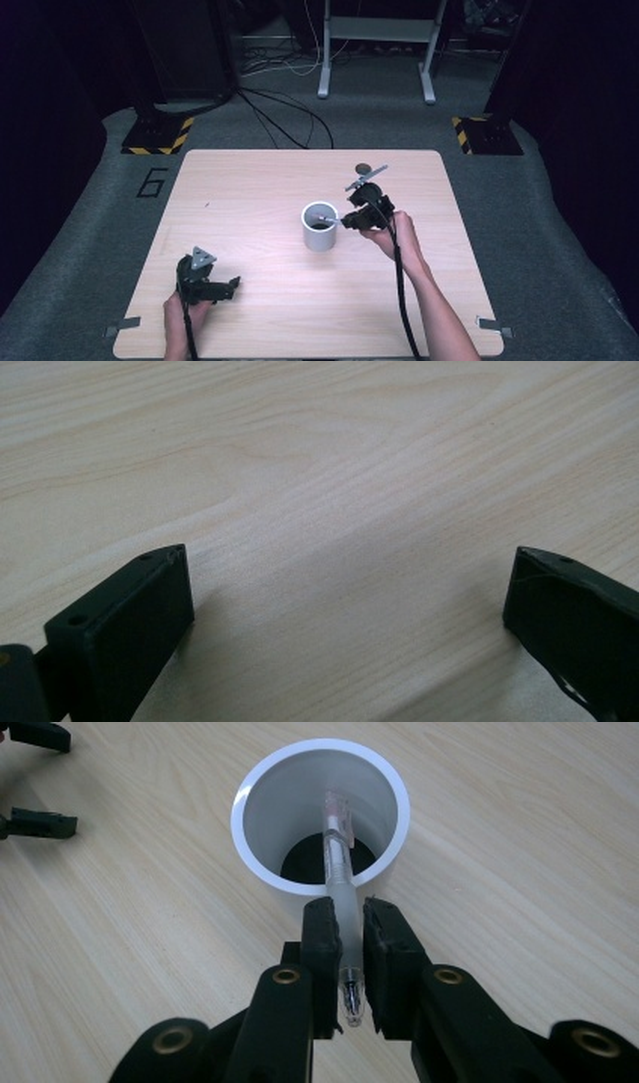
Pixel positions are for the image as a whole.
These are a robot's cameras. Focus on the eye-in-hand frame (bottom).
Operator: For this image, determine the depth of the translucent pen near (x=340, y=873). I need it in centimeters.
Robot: 12
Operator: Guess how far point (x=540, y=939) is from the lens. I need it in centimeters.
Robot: 22
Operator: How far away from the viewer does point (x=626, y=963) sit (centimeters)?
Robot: 21
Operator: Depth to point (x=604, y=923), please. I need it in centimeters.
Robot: 22
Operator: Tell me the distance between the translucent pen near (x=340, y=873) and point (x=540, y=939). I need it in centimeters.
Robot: 18
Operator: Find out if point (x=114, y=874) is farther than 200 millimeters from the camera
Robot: yes
